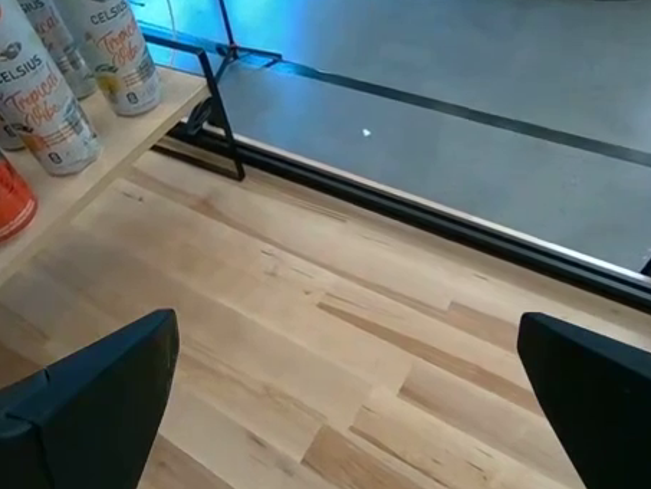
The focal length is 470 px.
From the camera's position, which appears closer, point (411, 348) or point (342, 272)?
point (411, 348)

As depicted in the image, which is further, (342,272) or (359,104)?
(359,104)

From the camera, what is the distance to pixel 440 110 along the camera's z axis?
201.6 centimetres

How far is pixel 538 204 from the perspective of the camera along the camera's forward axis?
164.6 centimetres

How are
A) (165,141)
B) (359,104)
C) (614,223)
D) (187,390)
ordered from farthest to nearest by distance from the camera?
1. (359,104)
2. (614,223)
3. (165,141)
4. (187,390)

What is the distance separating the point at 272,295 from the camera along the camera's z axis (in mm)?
492

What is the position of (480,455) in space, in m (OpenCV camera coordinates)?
(0.126, 0.172, 0.378)

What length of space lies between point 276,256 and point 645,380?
0.463 meters

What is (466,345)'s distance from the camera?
43.8 cm

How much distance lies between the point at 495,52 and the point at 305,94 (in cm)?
93.5

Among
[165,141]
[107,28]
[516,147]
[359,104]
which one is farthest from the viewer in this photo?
[359,104]

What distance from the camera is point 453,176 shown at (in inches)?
69.73

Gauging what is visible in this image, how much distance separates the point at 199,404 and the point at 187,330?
82 millimetres

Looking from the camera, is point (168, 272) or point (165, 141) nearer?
point (168, 272)

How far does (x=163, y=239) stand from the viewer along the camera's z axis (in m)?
0.556

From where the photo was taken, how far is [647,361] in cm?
8.0

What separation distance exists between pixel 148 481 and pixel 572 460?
15.43 inches

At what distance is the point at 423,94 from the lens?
6.884 feet

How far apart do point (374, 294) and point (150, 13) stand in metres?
2.997

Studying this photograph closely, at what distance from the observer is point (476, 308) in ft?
1.507

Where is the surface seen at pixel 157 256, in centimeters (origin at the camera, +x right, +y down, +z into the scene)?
(-19.7, 1.4, 54.1)

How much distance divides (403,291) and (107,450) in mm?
422

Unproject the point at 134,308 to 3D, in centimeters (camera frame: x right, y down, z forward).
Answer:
(-20.7, 6.9, 49.8)
